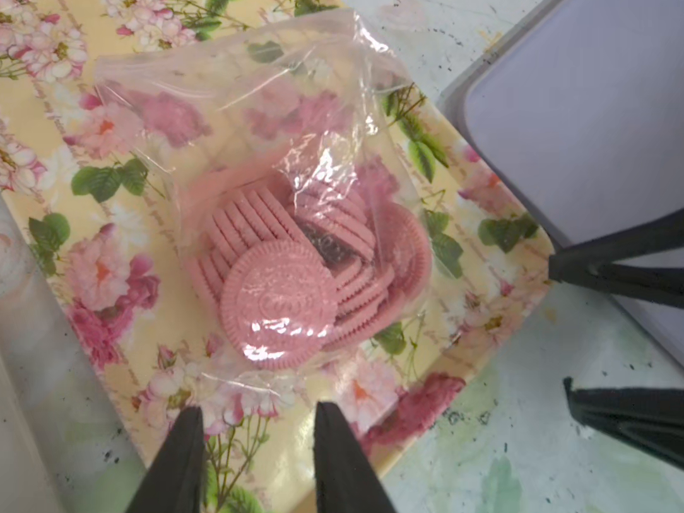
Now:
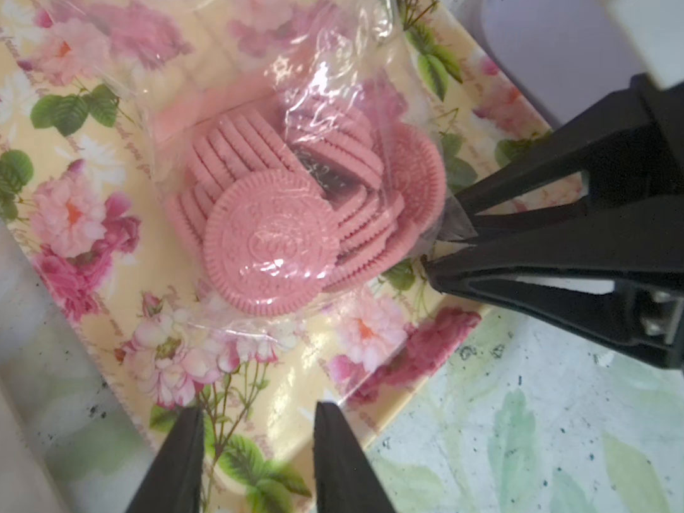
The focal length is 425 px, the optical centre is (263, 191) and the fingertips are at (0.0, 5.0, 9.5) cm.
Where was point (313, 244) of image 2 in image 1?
[315, 306]
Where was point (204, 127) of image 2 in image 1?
[221, 200]
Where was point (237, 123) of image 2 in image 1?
[250, 198]
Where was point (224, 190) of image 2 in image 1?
[239, 256]
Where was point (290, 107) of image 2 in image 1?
[299, 189]
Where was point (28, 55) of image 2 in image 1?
[73, 132]
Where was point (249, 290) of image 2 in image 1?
[258, 344]
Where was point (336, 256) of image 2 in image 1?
[335, 317]
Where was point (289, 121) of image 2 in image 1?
[297, 201]
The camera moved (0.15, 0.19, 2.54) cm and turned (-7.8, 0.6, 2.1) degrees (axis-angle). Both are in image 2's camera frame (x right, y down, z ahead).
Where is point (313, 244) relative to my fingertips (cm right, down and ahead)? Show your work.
Same point in image 1: (315, 306)
Lens distortion: small
Without the rotation = (315, 306) rotated by (7.8, -0.6, -2.1) degrees = (312, 244)
Shift in x = 312 - 313 = -1 px, too small to triangulate
Depth by eye ≈ 13.6 cm
Right of the camera = (x - centre x) × depth / focal length = (313 - 263) × 13.6 / 425 = 1.6 cm
Down from the camera = (y - centre y) × depth / focal length = (244 - 191) × 13.6 / 425 = 1.7 cm
From the fingertips = (right, down, depth) - fingertips = (1.6, 1.7, 13.6) - (0.0, 5.0, 9.5) = (1.6, -3.3, 4.1) cm
If I closed now, would that point be between the fingertips? no
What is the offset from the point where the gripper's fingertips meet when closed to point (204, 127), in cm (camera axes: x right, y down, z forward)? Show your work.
Same point in image 1: (221, 200)
Lens distortion: small, but non-square pixels can throw off triangulation
Depth by eye ≈ 15.6 cm
Right of the camera ≈ -2.2 cm
Down from the camera ≈ -2.2 cm
From the fingertips = (right, down, depth) - fingertips = (-2.2, -2.2, 15.6) - (0.0, 5.0, 9.5) = (-2.2, -7.2, 6.1) cm
If I closed now, would that point be between the fingertips? no
